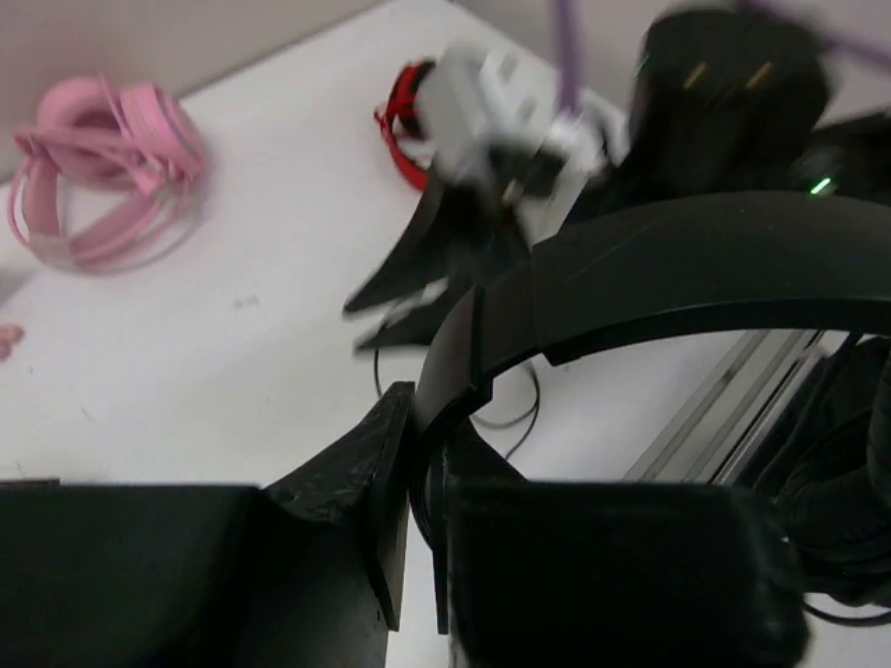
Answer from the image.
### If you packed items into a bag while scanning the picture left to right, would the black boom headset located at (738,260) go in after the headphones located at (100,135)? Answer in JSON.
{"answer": "yes"}

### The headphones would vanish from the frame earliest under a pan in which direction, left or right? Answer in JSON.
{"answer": "right"}

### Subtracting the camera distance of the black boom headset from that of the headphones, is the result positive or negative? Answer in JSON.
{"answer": "positive"}

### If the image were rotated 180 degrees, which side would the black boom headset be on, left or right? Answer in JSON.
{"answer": "left"}

